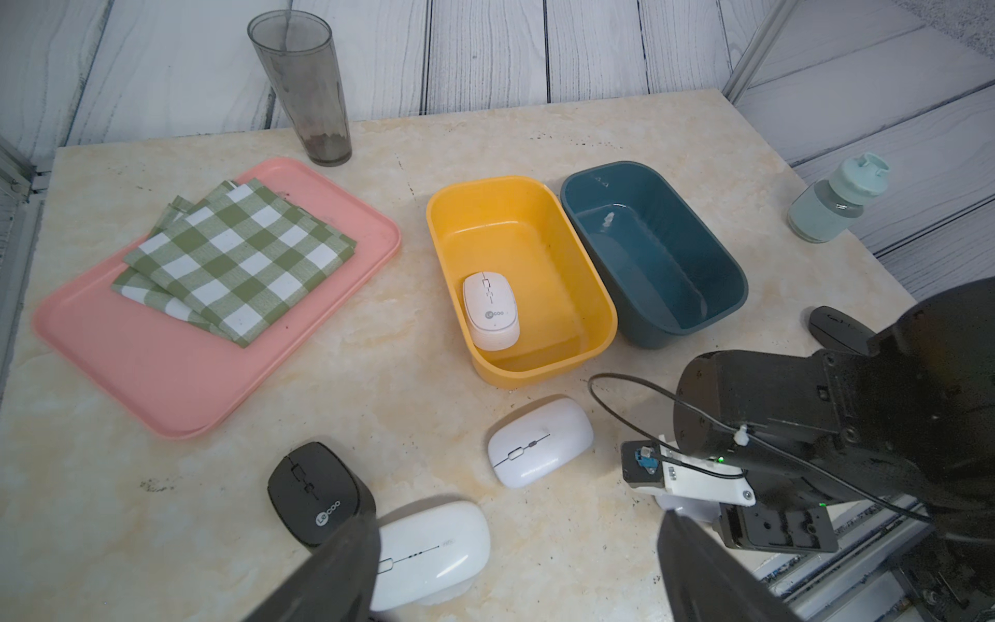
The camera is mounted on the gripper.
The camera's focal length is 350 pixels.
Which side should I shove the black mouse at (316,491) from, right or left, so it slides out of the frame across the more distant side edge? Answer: left
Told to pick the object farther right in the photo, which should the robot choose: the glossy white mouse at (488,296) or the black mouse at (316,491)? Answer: the glossy white mouse
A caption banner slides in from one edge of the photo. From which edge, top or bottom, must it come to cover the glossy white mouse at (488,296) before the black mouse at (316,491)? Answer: top
